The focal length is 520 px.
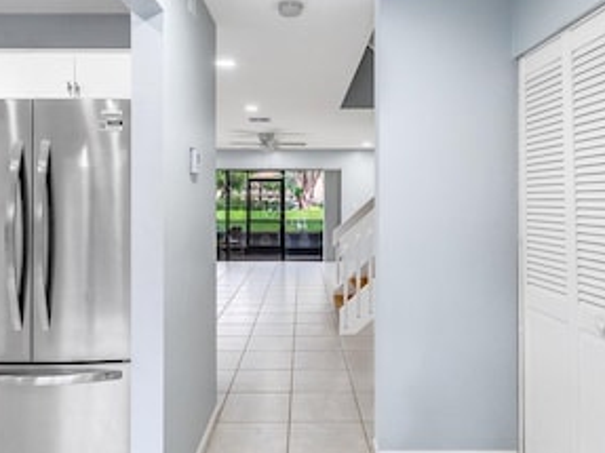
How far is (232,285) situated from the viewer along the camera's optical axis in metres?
8.72

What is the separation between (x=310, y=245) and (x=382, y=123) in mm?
10495

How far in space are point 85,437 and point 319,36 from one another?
2784 mm

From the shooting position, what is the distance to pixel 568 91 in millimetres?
2279

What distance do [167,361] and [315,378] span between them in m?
2.24

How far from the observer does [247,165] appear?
37.2 ft

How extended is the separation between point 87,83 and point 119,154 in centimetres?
72

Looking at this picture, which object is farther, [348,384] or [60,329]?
[348,384]

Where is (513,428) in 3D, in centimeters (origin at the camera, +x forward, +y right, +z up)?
(288, 114, -108)

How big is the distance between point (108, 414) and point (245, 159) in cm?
928

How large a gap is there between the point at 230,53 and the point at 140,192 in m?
2.20

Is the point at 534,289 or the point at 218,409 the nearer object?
the point at 534,289

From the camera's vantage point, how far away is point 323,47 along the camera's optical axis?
3842 millimetres

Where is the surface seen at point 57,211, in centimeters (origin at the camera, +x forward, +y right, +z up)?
(227, -106, 7)

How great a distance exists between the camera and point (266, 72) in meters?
4.59

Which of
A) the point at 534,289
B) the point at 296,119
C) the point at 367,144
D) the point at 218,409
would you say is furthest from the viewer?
the point at 367,144

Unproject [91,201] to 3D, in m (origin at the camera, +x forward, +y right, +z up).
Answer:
(2.27, -0.91, 0.12)

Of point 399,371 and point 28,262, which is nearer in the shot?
point 28,262

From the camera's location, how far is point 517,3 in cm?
268

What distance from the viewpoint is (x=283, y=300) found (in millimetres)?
7554

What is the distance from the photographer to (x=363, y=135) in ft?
28.4

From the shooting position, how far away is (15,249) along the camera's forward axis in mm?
2252

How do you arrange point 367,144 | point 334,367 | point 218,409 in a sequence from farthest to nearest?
1. point 367,144
2. point 334,367
3. point 218,409
